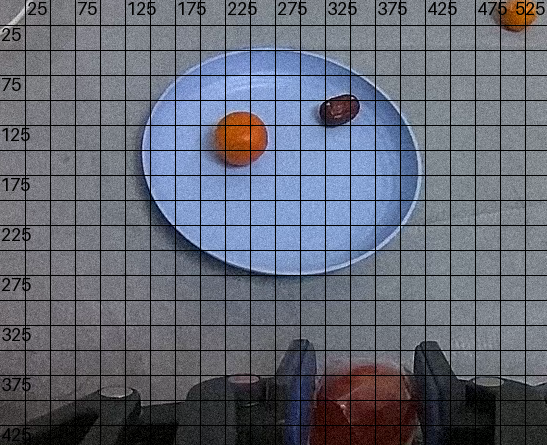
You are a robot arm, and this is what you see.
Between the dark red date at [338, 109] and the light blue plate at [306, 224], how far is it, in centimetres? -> 9.8
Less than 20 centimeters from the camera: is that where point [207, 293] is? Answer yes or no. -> no
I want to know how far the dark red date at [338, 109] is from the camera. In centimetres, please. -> 43.7
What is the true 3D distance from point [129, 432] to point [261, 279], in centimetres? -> 29.0
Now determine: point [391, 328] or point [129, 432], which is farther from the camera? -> point [391, 328]
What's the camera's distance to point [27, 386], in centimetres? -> 26.4
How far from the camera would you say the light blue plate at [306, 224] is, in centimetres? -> 40.2
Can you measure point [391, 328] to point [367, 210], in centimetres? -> 8.5
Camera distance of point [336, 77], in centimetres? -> 45.5
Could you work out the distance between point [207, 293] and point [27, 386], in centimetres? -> 13.8
